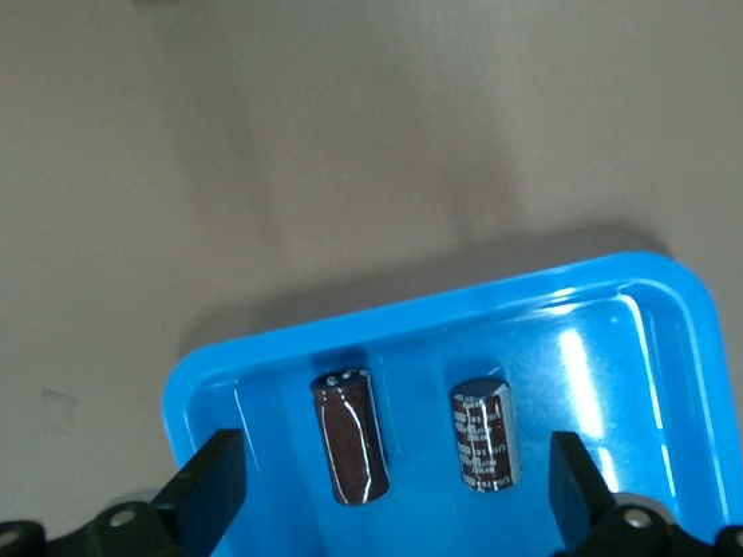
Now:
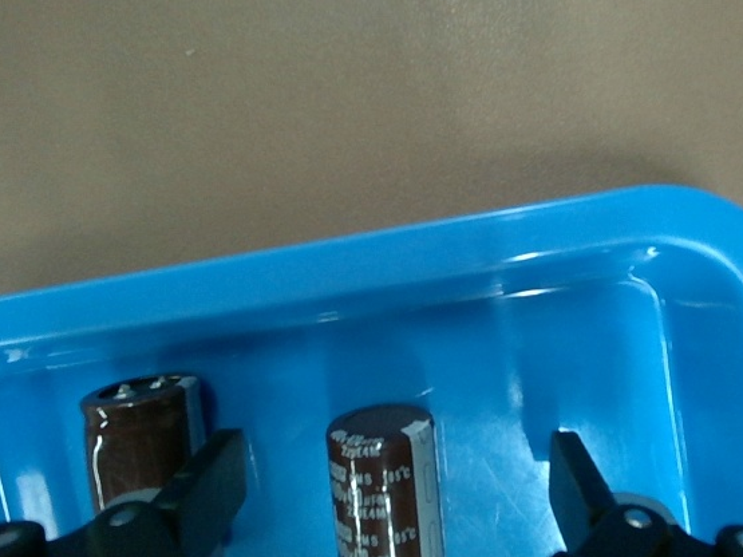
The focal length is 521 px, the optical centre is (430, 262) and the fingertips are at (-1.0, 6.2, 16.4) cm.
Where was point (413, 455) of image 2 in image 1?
[502, 405]
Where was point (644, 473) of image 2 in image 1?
[634, 410]
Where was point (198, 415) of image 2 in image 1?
[371, 391]
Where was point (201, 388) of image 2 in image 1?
[366, 376]
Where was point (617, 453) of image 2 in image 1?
[618, 399]
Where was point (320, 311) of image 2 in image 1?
[438, 329]
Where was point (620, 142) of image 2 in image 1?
[612, 215]
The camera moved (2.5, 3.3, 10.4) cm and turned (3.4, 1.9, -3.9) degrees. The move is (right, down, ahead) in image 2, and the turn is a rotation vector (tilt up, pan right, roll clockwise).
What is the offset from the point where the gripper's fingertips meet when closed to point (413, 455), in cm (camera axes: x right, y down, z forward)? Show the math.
Match in image 1: (502, 405)
Lens distortion: small
Corrected for the turn = (502, 405) rotated by (-3.4, -1.9, 3.9) degrees = (475, 442)
Parallax in x = 475 − 413 = 62 px
Pixels from centre = 475 − 430 = 45 px
Depth = (focal length × move right − pixels from centre × move ahead) ÷ parallax = (521 × 2.5 − 45 × 10.4) ÷ 62 = (1302.5 − 468) ÷ 62 = 834.5 ÷ 62 = 13.5 cm
Right of the camera = (x − centre x) × depth ÷ focal length = (413 − 430) × 13.5 ÷ 521 = -0.4 cm
Down from the camera = (y − centre y) × depth ÷ focal length = (455 − 262) × 13.5 ÷ 521 = 5.0 cm
Offset = (right, down, depth) − fingertips = (-0.4, 5.0, 13.5) − (-1.0, 6.2, 16.4) = (0.6, -1.2, -2.9) cm
Would the fingertips close on that exact spot? maybe
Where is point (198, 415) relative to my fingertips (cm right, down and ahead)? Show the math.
Match in image 1: (371, 391)
Lens distortion: small
Corrected for the turn = (371, 391) rotated by (-3.4, -1.9, 3.9) degrees = (342, 420)
Parallax in x = 342 − 198 = 144 px
Pixels from centre = 342 − 430 = -88 px
Depth = (focal length × move right − pixels from centre × move ahead) ÷ parallax = (521 × 2.5 − (-88) × 10.4) ÷ 144 = (1302.5 − (-915.2)) ÷ 144 = 2217.7 ÷ 144 = 15.4 cm
Right of the camera = (x − centre x) × depth ÷ focal length = (198 − 430) × 15.4 ÷ 521 = -6.9 cm
Down from the camera = (y − centre y) × depth ÷ focal length = (415 − 262) × 15.4 ÷ 521 = 4.5 cm
Offset = (right, down, depth) − fingertips = (-6.9, 4.5, 15.4) − (-1.0, 6.2, 16.4) = (-5.9, -1.7, -1.0) cm
Would the fingertips close on that exact spot? no
